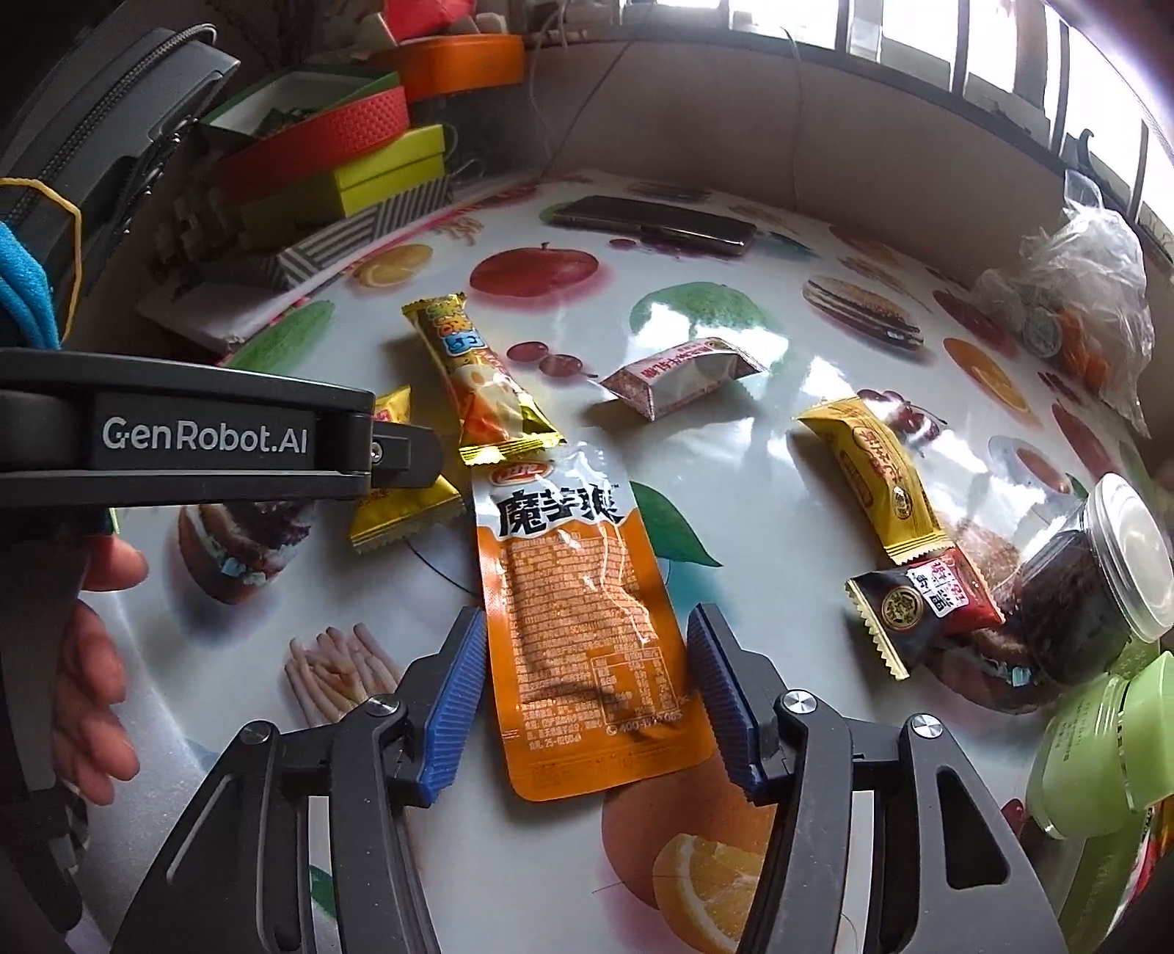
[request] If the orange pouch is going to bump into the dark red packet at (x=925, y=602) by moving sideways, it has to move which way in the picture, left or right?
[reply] right
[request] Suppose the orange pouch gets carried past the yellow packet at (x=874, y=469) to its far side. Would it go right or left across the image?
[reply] right
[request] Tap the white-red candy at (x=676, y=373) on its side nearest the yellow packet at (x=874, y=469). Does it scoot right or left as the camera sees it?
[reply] left
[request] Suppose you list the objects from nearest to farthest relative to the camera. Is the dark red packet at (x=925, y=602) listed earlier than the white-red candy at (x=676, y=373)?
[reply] yes
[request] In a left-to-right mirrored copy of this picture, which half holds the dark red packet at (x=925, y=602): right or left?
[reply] left
